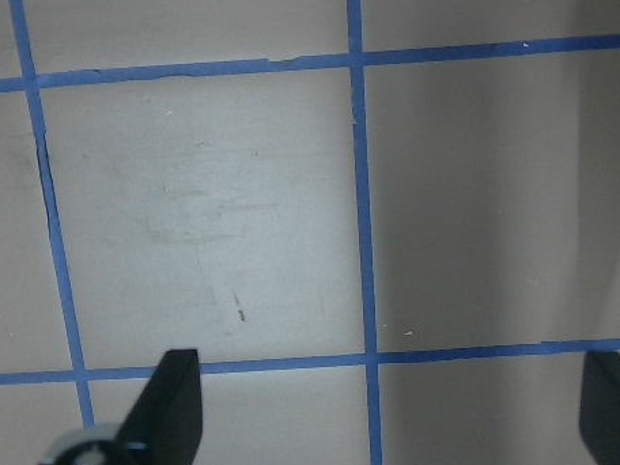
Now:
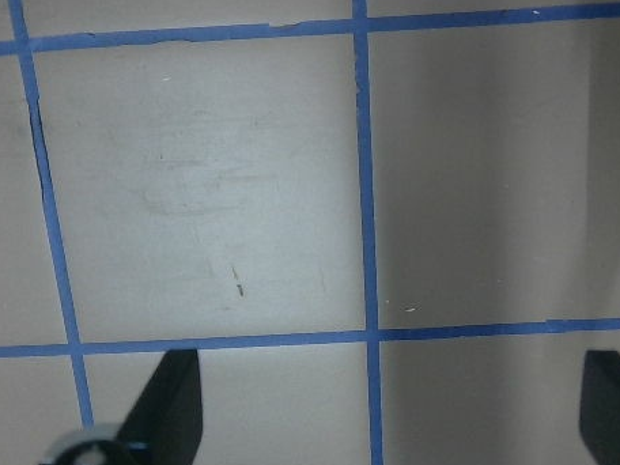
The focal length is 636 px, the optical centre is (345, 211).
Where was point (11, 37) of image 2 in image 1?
[19, 74]
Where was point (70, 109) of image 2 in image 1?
[75, 142]
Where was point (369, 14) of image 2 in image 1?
[364, 48]
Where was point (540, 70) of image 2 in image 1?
[530, 100]
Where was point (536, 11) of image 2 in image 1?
[526, 44]
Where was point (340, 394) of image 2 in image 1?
[341, 417]
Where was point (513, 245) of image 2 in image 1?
[507, 269]
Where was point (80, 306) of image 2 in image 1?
[86, 333]
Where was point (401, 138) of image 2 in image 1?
[397, 166]
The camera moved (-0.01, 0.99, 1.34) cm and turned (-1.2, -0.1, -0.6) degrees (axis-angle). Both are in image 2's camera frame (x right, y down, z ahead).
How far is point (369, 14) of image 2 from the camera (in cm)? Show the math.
In image 1: (364, 48)
Lens distortion: small
With the camera's turn undone = (364, 48) rotated by (1.2, 0.1, 0.6) degrees = (367, 34)
Shift in y = 34 - 14 = 20 px
Pixels from centre = 34 - 211 = -177 px
Depth = (focal length · move down - pixels from centre · move ahead) / shift = (636 · 0.99 - (-177) · 1.34) / 20 = (629.64 - (-237.18)) / 20 = 866.82 / 20 = 43.3 cm
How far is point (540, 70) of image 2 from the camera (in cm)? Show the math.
In image 1: (530, 100)
Lens distortion: small
With the camera's turn undone = (530, 100) rotated by (1.2, 0.1, 0.6) degrees = (533, 88)
Shift in y = 88 - 70 = 18 px
Pixels from centre = 88 - 211 = -123 px
Depth = (focal length · move down - pixels from centre · move ahead) / shift = (636 · 0.99 - (-123) · 1.34) / 18 = (629.64 - (-164.82)) / 18 = 794.46 / 18 = 44.1 cm
